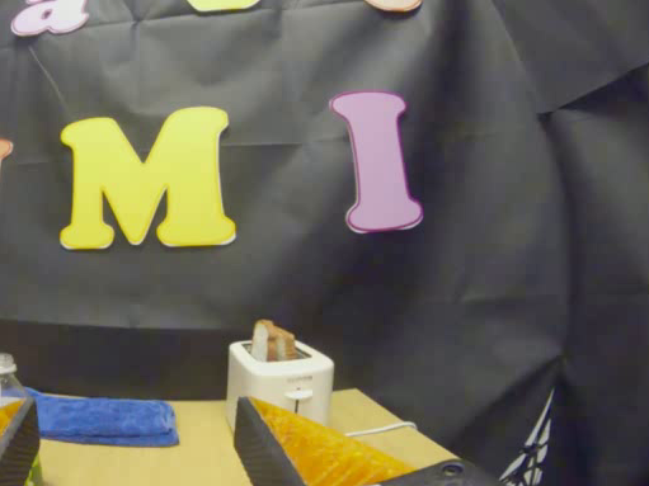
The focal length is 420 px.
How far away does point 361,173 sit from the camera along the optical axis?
769 mm

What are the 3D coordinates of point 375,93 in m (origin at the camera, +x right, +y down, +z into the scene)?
(0.126, -0.328, 0.787)

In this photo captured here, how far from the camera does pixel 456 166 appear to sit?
78.8cm

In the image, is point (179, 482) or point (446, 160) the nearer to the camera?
point (179, 482)

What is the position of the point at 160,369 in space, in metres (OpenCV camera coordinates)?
(-0.298, 0.287, 0.723)

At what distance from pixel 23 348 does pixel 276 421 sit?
0.823 m

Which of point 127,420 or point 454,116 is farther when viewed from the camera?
point 454,116

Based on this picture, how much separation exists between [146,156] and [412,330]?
0.662 metres

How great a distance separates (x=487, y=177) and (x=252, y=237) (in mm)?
499

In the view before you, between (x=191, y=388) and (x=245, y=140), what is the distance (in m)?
0.570

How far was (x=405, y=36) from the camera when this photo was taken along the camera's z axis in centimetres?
84.0

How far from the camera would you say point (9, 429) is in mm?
88

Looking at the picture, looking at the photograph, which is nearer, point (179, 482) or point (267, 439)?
point (267, 439)

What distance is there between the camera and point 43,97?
0.746 m

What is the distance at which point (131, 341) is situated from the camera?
0.710 metres

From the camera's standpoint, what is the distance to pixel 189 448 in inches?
21.06

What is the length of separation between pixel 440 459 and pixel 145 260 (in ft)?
2.163

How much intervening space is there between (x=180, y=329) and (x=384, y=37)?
0.844m

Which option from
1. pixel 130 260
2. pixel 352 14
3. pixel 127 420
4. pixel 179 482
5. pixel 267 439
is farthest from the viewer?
pixel 352 14

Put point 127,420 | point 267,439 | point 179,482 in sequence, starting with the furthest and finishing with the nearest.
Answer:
point 127,420
point 179,482
point 267,439

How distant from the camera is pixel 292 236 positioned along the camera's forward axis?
767mm

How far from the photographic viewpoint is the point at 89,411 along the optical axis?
1.848ft

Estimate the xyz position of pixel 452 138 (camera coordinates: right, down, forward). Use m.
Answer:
(0.281, -0.222, 0.795)
